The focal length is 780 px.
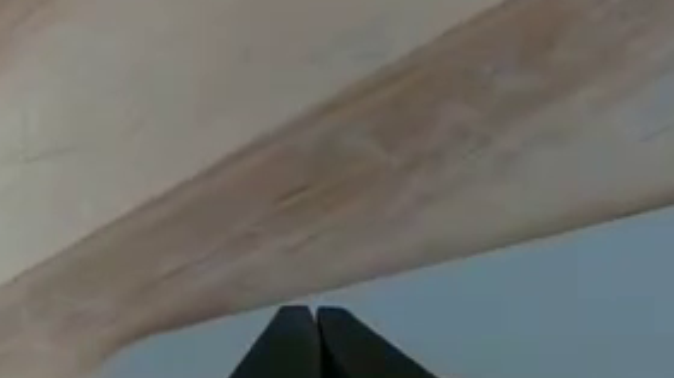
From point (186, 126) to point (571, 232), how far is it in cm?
7.5

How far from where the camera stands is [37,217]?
0.143 meters

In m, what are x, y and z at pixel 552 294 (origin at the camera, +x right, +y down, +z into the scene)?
(0.039, 0.020, 0.149)

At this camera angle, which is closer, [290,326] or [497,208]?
[290,326]

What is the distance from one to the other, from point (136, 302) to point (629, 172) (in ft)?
0.316

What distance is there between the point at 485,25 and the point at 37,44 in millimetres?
76

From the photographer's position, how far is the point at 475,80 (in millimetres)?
138

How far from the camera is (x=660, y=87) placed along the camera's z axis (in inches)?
5.56

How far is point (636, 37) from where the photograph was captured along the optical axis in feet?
0.449

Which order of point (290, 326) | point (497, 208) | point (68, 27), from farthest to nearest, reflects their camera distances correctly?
point (497, 208) > point (68, 27) > point (290, 326)

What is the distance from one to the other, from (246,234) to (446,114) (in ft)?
0.141

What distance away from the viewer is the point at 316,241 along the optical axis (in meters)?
0.150

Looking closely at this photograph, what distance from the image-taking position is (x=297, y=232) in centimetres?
14.9

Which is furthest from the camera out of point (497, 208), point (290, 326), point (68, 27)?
point (497, 208)

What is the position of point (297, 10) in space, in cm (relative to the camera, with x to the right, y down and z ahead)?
(-0.7, -3.0, 13.0)

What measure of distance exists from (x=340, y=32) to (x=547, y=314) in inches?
2.50

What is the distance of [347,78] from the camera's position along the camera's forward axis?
0.136m

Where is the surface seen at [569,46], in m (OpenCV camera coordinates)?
(0.038, -0.024, 0.137)

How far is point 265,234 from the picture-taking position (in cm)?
14.8

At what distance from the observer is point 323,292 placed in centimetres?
15.5

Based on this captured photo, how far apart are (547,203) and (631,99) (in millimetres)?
23

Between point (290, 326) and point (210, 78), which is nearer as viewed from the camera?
point (290, 326)
